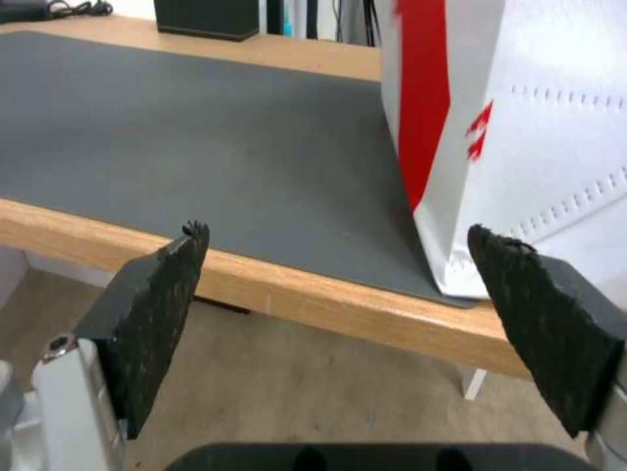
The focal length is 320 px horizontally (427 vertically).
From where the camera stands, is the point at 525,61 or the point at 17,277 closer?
the point at 525,61

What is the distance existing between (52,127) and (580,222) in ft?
1.624

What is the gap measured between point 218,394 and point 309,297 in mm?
913

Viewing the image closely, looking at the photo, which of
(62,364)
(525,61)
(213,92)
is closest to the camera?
(62,364)

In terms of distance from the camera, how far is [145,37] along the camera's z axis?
66.6cm

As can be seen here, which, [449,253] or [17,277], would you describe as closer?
[449,253]

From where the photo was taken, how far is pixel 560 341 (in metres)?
0.085

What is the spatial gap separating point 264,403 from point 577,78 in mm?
1005

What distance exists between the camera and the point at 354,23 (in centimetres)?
254.2

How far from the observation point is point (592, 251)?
0.659ft

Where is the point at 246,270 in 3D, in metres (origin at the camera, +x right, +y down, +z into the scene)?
(-0.050, 0.019, 0.233)

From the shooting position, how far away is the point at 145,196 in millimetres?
281

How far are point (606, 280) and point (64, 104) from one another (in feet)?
1.841

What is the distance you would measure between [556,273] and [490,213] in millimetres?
118

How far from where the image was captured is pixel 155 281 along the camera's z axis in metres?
0.093

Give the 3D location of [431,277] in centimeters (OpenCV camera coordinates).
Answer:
(8.8, 2.3, 23.8)

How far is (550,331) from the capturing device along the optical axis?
3.44 inches

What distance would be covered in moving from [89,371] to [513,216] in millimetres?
220

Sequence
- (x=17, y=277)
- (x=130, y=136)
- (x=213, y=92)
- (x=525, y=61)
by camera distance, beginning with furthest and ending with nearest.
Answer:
(x=17, y=277) → (x=213, y=92) → (x=130, y=136) → (x=525, y=61)

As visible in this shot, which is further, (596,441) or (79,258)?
(79,258)

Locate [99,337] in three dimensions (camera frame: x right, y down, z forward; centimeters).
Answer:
(-5.1, 1.8, 7.5)

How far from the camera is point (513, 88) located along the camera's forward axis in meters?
0.170

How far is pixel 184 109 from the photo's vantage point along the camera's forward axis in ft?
1.343
